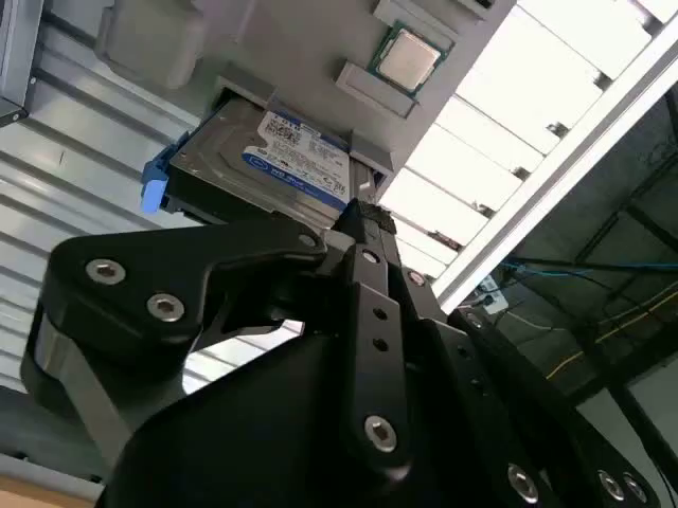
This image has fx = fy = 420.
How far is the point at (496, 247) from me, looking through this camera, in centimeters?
About 37 cm from the camera.
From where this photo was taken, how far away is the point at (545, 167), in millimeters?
Around 325 mm.
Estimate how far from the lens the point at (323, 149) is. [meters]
0.27 m from the camera.
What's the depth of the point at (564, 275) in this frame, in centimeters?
I'd estimate 135 cm.
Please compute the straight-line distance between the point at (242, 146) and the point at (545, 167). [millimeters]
Just about 240 mm.
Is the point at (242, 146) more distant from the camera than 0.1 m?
yes
